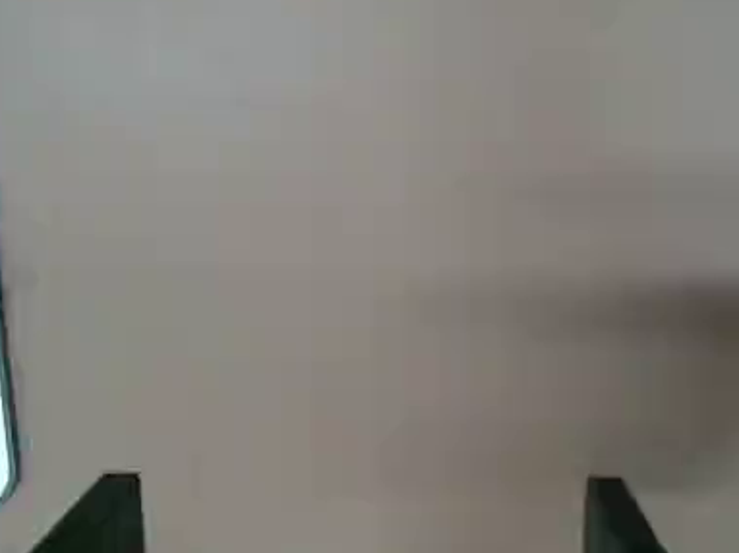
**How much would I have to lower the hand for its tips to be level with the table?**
Around 455 mm

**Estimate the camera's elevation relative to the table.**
Around 599 mm

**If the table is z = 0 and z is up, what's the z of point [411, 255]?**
Around 0 mm

